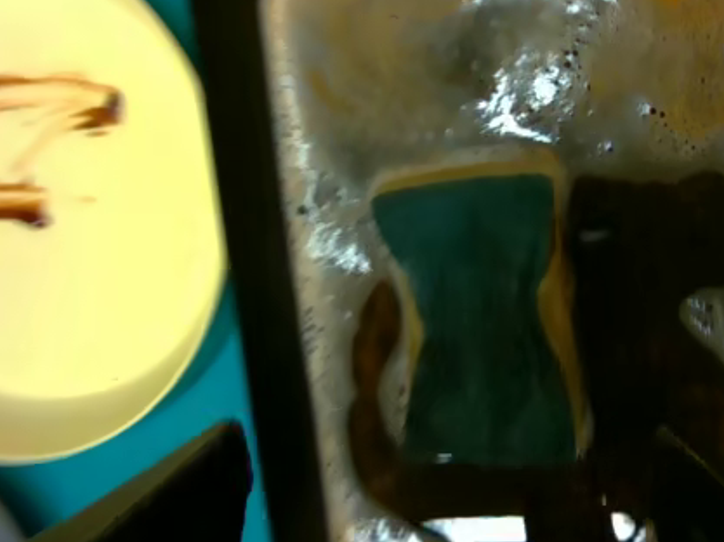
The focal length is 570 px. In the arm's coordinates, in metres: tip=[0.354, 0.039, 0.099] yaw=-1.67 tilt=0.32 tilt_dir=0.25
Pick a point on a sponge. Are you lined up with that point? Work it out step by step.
Sponge: pixel (478, 327)
Where the gripper would land: (474, 332)
Offset right in the image ≈ 0.001 m
Offset up in the image ≈ 0.002 m
Image right, in the arm's axes = (cos(yaw), sin(yaw)) = (cos(-1.67), sin(-1.67)) = (-0.099, -0.995)
Image up, in the arm's axes = (-sin(yaw), cos(yaw)) = (0.995, -0.099)
Move = offset right * image right + offset up * image up = 0.001 * (-0.099, -0.995) + 0.002 * (0.995, -0.099) = (0.002, -0.001) m
Target = tip + move = (0.354, 0.039) + (0.002, -0.001) = (0.356, 0.038) m
Length of the move = sqrt(0.002^2 + (-0.001)^2) = 0.002 m
Lined up (within 0.02 m)? 0.002 < 0.02, so yes
